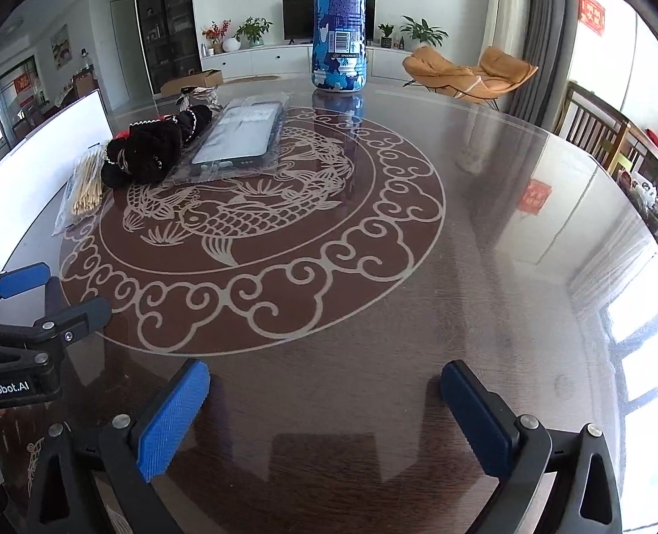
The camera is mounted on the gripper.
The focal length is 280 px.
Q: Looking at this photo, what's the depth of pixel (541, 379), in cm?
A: About 10.5 centimeters
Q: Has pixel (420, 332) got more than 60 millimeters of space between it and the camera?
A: Yes
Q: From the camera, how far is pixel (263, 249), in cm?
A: About 15.7 centimeters
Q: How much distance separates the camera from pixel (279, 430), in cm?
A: About 9.6 centimeters
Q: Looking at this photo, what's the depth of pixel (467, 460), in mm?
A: About 85 millimeters
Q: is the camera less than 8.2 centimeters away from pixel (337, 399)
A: No
